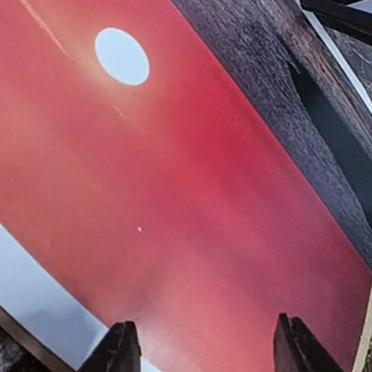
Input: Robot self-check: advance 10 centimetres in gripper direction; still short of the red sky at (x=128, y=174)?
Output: no
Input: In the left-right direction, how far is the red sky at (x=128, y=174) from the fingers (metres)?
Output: left by 0.027 metres
